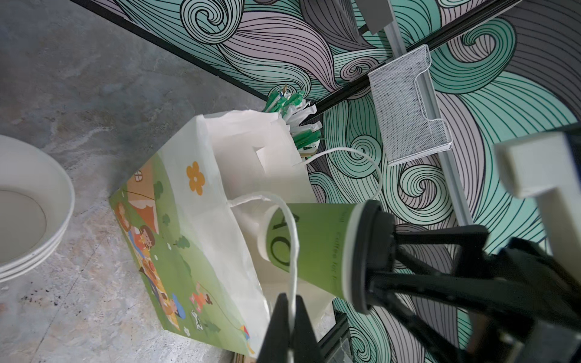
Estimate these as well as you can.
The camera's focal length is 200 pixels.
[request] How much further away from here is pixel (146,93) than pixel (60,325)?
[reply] 5.6 in
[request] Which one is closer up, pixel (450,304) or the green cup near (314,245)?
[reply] pixel (450,304)
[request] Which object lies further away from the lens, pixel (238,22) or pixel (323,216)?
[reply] pixel (238,22)
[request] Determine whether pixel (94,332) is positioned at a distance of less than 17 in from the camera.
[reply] yes
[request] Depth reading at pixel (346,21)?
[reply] 19.9 in
